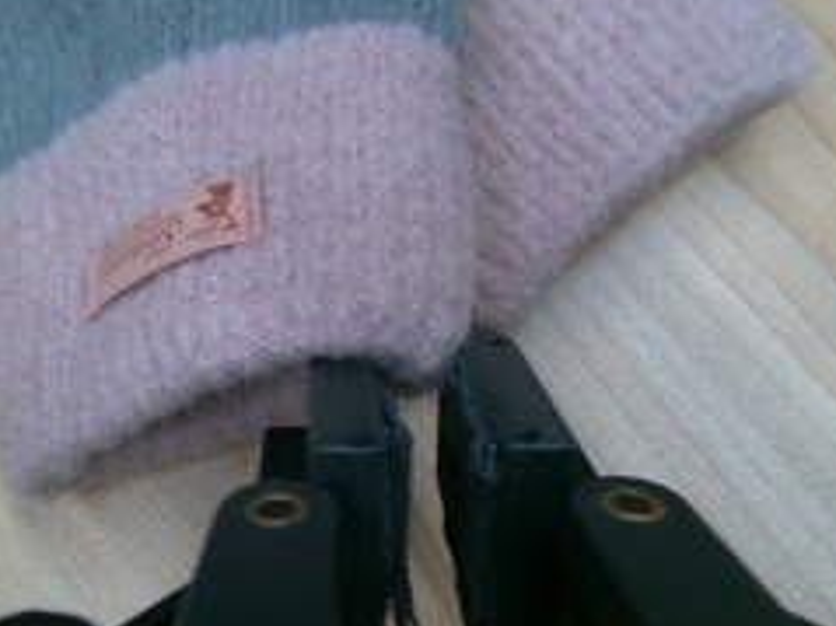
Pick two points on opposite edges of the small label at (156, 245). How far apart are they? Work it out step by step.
Real size ≈ 2.4 cm
Endpoints: (91, 275), (260, 198)
Size in pixels = sqrt((260 - 91)^2 + (275 - 198)^2) = 186 px
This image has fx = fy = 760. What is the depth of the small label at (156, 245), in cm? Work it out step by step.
Depth = focal length * real size / size in pixels = 760 * 2.4 / 186 = 9.8 cm
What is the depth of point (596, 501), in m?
0.070
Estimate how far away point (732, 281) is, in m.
0.131
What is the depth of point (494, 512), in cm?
7.4
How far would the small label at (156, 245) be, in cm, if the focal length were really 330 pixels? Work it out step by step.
Depth = focal length * real size / size in pixels = 330 * 2.4 / 186 = 4.3 cm
